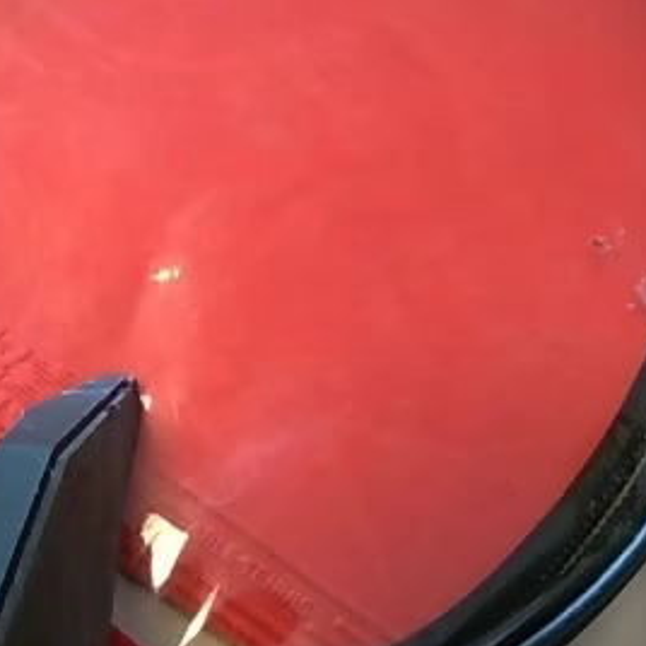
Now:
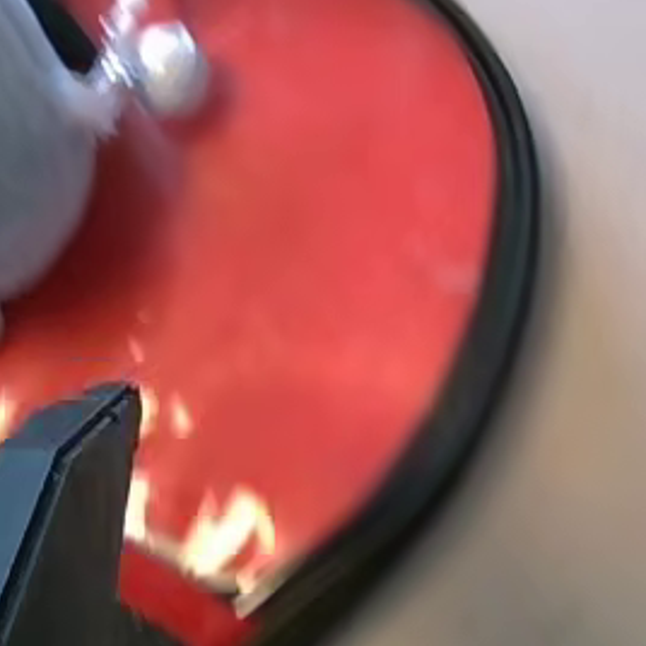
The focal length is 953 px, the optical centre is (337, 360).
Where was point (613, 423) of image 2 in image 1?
out of view
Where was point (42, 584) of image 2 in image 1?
on the gripper
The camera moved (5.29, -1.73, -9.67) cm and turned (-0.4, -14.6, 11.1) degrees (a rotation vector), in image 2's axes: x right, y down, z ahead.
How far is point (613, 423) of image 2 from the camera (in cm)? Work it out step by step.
In image 1: out of view, so can't triangulate
Estimated depth ≈ 21.4 cm
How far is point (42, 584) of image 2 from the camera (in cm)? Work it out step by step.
In image 1: it moves with the camera, so can't triangulate
Estimated depth ≈ 8.5 cm
